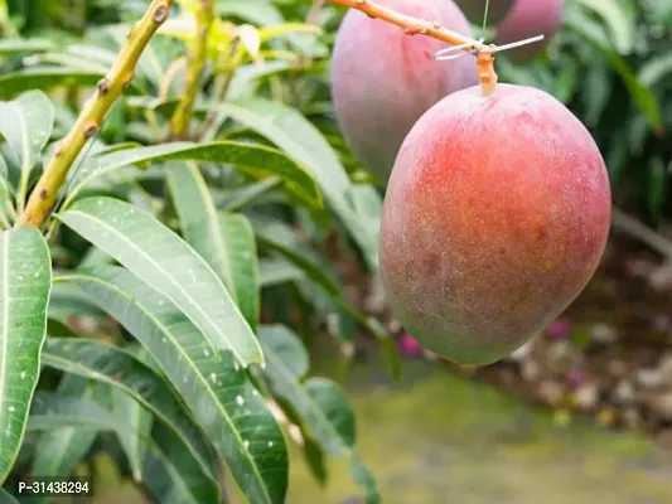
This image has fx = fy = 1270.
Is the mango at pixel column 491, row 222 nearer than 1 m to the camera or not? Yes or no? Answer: Yes
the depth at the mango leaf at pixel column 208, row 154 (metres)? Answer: 0.693 m
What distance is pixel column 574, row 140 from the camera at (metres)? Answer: 0.561 m
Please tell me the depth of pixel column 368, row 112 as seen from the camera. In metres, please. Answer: 0.699 m
